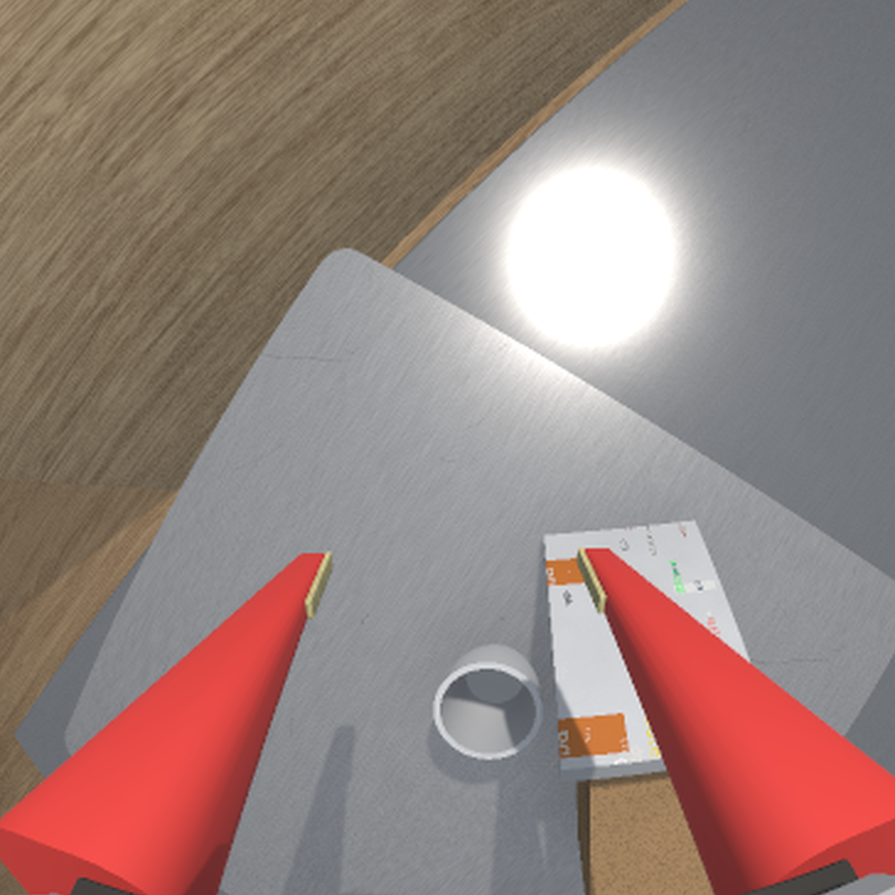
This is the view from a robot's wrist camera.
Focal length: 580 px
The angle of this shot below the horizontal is 81°.
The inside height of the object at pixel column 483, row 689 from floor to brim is 5.2cm.
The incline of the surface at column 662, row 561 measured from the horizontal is 53°.
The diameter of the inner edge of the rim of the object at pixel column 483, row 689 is 4.2cm.
